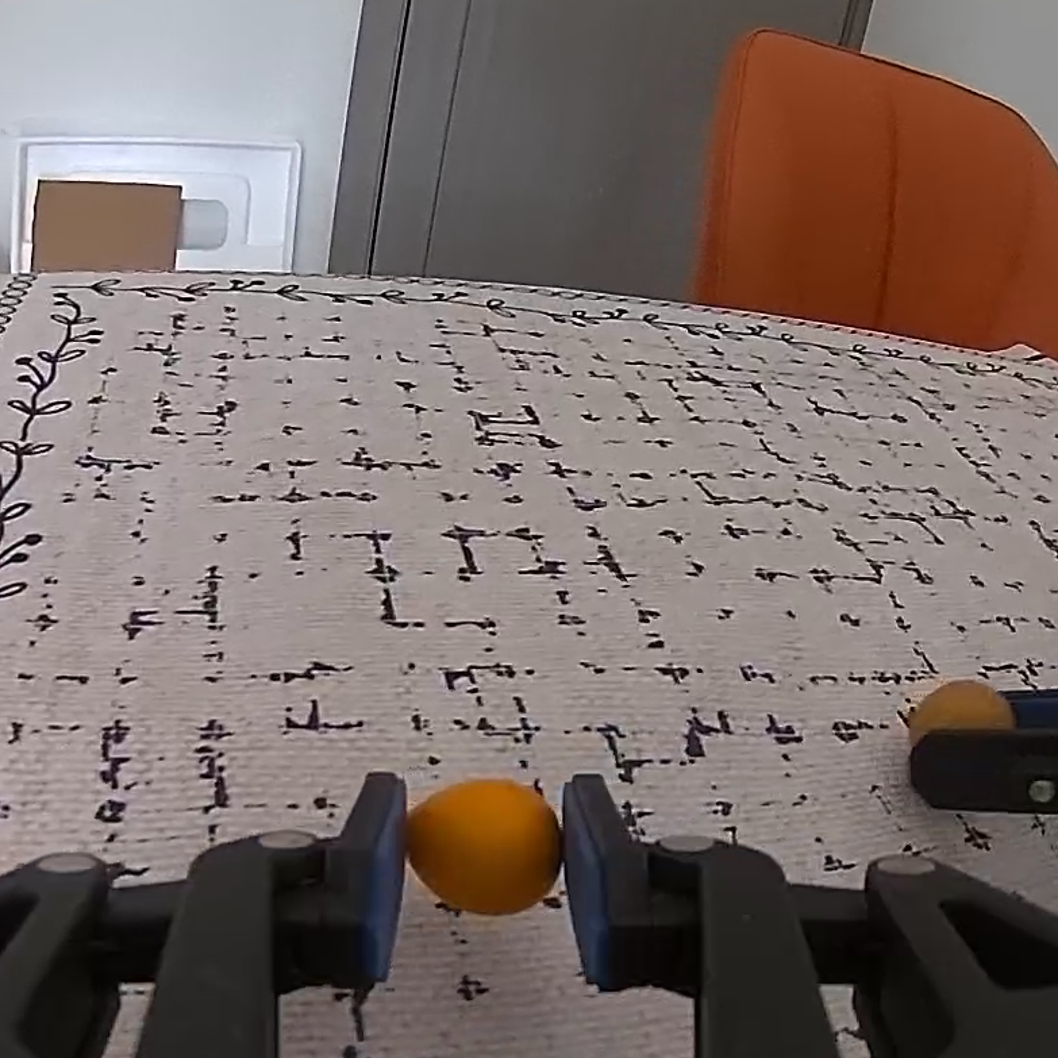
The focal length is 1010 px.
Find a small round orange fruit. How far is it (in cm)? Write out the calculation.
Location: (481, 843)
Edges: (483, 780), (483, 914)
Apparent size = 914 - 780 = 134 px
Physical size: about 1.9 cm
Distance = focal length * physical size / apparent size = 1010 * 1.9 / 134 = 14.3 cm
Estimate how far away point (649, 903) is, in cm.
10.1
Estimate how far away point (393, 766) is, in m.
0.21
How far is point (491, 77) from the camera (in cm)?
150.7
